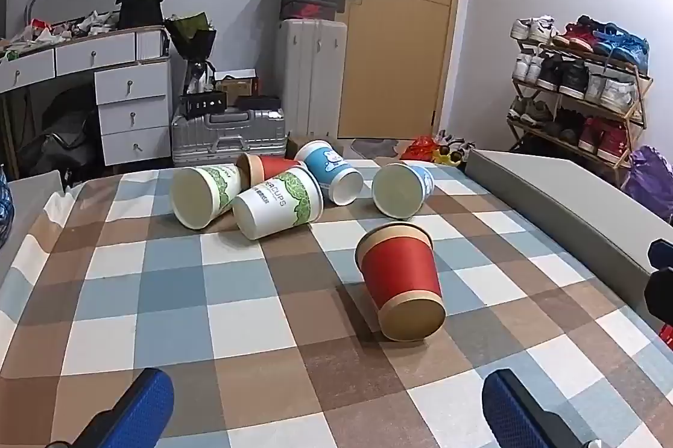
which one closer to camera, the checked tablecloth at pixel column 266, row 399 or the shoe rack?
The checked tablecloth
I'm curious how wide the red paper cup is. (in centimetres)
About 5.8 cm
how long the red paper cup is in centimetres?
About 10.0 cm
